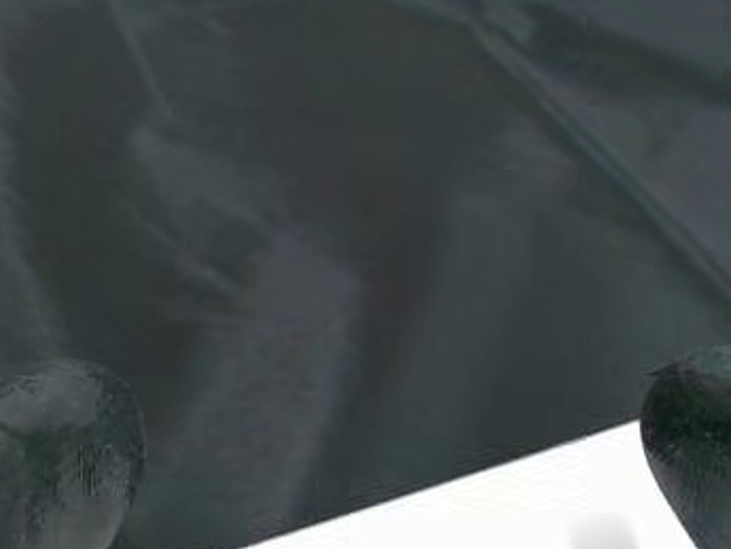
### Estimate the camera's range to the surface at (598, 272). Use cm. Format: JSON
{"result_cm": 23.3}

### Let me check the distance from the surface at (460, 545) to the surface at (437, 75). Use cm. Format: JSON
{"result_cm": 20.4}

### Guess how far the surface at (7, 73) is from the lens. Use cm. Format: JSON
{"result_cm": 24.6}

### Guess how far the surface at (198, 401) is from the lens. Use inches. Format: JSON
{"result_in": 7.1}

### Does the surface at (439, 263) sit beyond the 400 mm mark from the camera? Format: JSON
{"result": false}

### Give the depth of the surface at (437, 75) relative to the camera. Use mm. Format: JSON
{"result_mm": 291}

